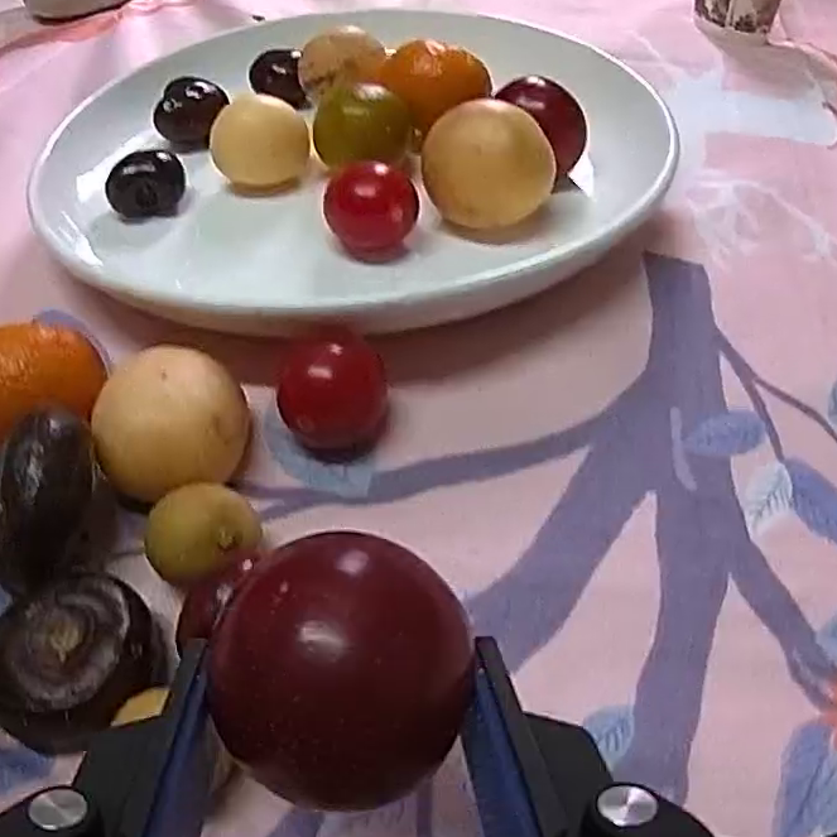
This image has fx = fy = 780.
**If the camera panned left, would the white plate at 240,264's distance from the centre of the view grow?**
no

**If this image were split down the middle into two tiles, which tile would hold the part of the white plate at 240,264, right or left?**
left

